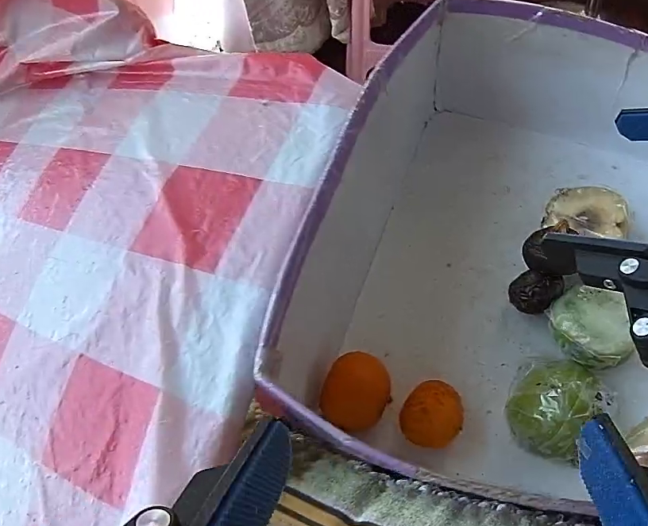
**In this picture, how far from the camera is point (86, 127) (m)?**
Point (86, 127) sits about 0.301 metres away.

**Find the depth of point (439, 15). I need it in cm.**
The depth is 32.1 centimetres.

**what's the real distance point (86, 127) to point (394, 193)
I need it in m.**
Close to 0.229 metres.

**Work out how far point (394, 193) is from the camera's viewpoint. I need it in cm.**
Looks like 35.5 centimetres.

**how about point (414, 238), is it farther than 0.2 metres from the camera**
yes

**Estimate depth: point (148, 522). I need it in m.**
0.074 metres or so.

